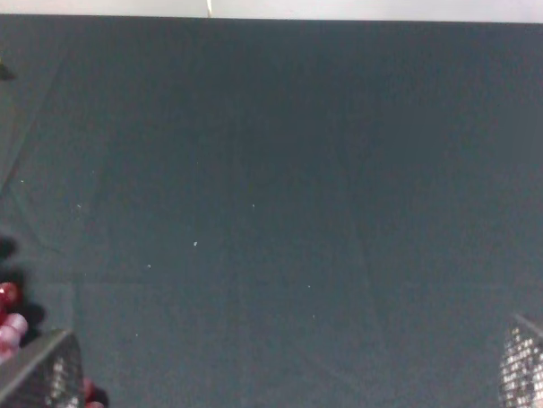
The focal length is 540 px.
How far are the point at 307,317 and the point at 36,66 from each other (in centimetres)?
41.1

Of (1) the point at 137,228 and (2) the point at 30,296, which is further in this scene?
(1) the point at 137,228

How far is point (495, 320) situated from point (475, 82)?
0.290m

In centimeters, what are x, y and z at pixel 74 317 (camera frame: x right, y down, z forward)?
(-14.2, 8.2, 39.7)

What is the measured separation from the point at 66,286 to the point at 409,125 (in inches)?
13.64

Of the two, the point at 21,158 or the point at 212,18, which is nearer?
the point at 21,158

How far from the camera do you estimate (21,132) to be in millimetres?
525

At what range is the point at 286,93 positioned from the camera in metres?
0.571

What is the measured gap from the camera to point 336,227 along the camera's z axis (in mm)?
455

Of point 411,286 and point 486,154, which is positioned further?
point 486,154

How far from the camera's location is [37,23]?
647 mm

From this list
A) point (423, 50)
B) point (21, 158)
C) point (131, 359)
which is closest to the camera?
point (131, 359)

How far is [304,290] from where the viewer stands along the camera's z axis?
0.415 m

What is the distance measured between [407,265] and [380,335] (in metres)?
0.067

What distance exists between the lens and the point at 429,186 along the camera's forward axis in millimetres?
487

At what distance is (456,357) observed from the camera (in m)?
0.382

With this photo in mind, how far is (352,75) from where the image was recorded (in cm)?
59.4

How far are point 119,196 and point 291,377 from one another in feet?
0.711

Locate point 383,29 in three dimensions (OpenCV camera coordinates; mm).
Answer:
(132, -207, 655)

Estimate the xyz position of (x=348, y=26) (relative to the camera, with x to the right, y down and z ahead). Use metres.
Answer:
(0.091, -0.212, 0.657)

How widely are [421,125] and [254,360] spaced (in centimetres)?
29.5

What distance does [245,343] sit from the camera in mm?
385

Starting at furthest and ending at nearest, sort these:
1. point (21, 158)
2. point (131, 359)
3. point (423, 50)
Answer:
point (423, 50)
point (21, 158)
point (131, 359)
